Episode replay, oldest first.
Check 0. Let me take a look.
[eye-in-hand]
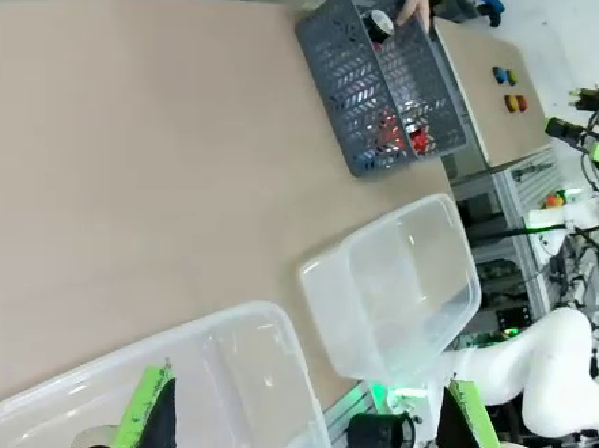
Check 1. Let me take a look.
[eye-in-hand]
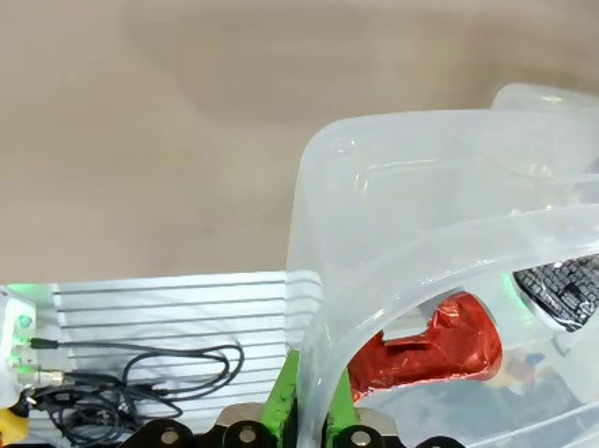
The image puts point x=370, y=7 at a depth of 13.3 inches.
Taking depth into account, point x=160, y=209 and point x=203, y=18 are 5.4 inches apart.
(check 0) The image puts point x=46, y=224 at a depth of 17.7 inches.
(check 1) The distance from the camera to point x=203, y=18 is 11.5 inches.
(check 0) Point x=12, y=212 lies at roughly 16.8 inches from the camera.
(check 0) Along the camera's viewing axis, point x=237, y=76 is 27.7 inches out.
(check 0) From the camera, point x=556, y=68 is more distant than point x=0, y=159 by 58.6 inches.
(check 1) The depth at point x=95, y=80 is 11.0 inches.
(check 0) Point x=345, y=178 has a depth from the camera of 32.5 inches.
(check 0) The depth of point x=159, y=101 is 23.3 inches.
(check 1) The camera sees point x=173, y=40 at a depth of 11.4 inches.
